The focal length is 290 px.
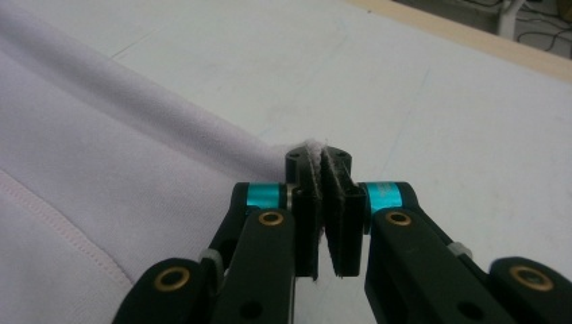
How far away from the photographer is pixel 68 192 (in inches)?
5.95

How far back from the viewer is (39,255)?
0.436ft

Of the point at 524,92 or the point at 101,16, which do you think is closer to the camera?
the point at 524,92

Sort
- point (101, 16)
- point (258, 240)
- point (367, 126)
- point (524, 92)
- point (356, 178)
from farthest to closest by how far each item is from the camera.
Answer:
point (101, 16) > point (524, 92) > point (367, 126) > point (356, 178) > point (258, 240)

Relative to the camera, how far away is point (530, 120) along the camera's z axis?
0.200 m

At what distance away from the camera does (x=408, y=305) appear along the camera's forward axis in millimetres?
54

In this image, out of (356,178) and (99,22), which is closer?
(356,178)

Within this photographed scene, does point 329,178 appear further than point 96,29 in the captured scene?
No

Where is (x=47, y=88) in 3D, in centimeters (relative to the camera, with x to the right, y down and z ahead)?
(-15.7, -4.8, 19.2)

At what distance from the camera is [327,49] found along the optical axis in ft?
0.760

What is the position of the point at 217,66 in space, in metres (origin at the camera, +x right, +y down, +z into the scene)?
(-0.049, -0.069, 0.213)

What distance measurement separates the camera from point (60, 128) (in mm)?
174

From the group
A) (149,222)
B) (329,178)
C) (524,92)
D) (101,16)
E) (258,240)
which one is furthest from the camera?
(101,16)

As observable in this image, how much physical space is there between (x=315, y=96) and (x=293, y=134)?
0.123 feet

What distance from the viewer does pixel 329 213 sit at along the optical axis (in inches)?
3.46

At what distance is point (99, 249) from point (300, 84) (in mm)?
154

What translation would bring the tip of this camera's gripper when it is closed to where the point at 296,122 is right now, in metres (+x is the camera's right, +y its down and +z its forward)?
(-0.002, -0.032, 0.074)

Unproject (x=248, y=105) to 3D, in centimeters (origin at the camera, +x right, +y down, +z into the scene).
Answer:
(-2.4, -3.6, 19.3)

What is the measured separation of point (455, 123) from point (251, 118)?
5.30 inches

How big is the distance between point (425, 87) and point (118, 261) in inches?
8.63

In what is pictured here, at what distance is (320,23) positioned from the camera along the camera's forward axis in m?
0.251

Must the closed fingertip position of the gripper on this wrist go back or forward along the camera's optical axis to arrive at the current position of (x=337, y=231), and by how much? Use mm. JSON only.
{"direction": "back", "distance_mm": 31}

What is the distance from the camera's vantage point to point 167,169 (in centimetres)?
16.2

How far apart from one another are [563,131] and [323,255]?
0.192 meters

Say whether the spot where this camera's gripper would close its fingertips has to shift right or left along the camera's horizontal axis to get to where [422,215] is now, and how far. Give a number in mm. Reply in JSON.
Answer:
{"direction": "right", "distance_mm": 27}

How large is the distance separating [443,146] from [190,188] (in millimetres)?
153

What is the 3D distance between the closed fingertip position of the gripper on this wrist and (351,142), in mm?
76
